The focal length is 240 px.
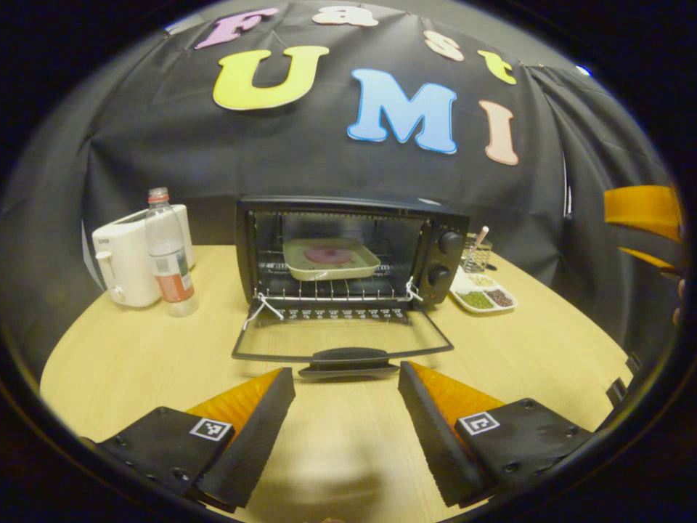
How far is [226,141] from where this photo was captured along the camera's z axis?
499mm

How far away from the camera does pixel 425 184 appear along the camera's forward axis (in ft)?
2.139

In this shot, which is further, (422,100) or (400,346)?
(422,100)

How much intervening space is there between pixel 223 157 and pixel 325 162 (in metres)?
0.290

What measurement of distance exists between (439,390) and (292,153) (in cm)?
65.0

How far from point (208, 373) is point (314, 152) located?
61.7 cm

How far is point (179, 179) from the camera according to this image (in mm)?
505

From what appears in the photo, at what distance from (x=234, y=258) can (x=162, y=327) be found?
30.3 centimetres

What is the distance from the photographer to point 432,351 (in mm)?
261

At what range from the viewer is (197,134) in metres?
0.462

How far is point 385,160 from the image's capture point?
609 millimetres

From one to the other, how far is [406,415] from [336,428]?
0.082 m

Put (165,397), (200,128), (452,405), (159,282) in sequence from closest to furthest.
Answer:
(452,405) → (165,397) → (159,282) → (200,128)

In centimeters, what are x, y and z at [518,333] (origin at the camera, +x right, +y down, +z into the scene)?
(32.7, 15.3, 33.5)

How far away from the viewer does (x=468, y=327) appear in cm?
36.0

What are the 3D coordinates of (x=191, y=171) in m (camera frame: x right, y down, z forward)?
(-0.445, -0.298, 0.506)

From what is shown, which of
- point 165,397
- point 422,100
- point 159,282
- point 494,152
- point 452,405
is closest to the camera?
point 452,405

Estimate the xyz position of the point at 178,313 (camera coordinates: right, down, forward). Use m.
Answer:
(-0.296, 0.102, 0.317)

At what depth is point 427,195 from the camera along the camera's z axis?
0.663 meters

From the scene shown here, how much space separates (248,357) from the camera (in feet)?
0.720

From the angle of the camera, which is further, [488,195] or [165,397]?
[488,195]

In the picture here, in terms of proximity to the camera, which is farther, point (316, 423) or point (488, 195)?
point (488, 195)

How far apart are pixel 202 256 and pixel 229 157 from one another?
32.4 centimetres
